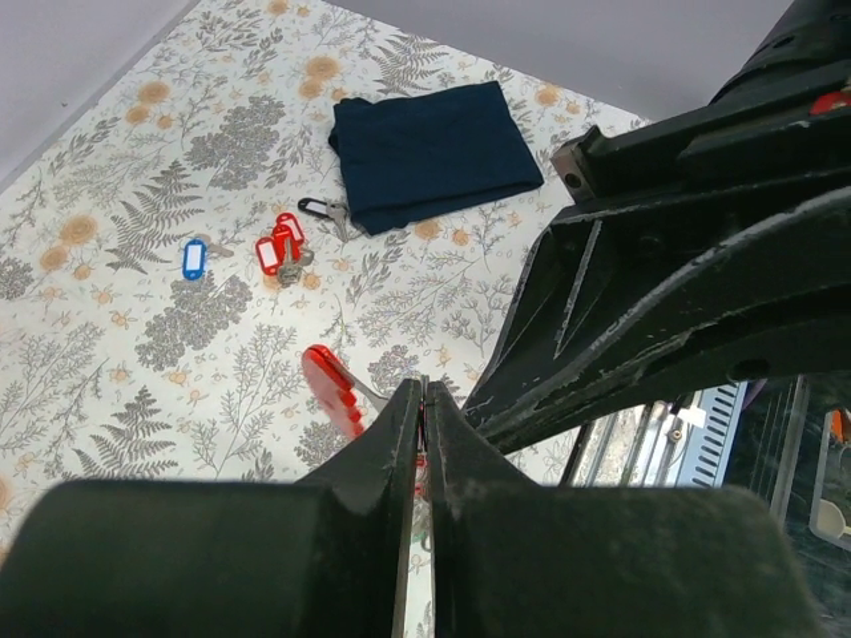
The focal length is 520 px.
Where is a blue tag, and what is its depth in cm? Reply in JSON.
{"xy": [193, 251], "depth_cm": 56.8}
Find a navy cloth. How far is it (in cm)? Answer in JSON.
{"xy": [430, 156], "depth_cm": 60.6}
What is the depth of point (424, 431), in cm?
12.3
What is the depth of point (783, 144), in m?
0.112
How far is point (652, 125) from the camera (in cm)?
15.1
